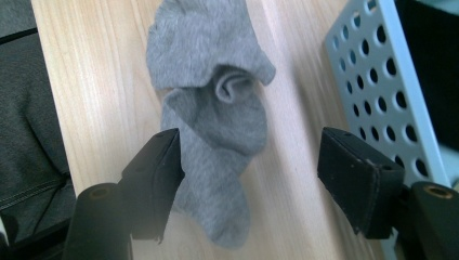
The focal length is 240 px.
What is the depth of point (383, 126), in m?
0.119
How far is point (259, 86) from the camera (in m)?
0.176
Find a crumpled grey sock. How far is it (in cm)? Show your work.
Pixel: (217, 108)
Edge pixels: (161, 124), (266, 124)
Apparent size = 266 - 161 = 105 px
True size ≈ 7.6 cm
Depth = focal length × true size / apparent size = 240 × 7.6 / 105 = 17.4 cm
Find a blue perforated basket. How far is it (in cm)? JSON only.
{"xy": [379, 81], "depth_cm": 11.3}
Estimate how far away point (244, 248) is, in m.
0.175
